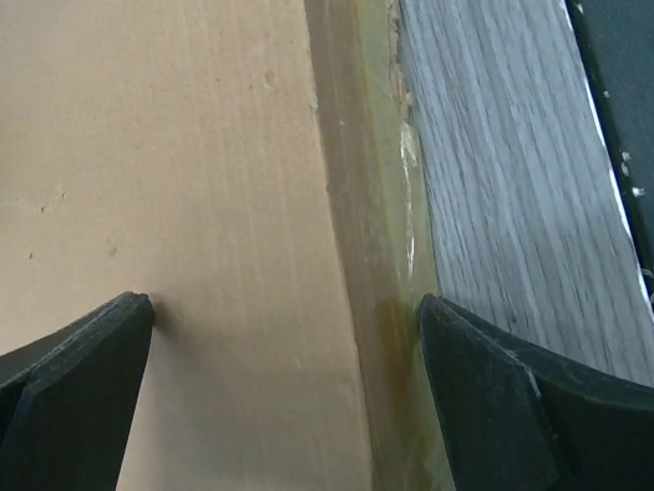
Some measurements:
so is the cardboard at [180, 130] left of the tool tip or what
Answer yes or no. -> yes
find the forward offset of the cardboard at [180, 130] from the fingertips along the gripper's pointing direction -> roughly 41 millimeters
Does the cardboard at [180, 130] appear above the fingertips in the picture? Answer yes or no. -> yes
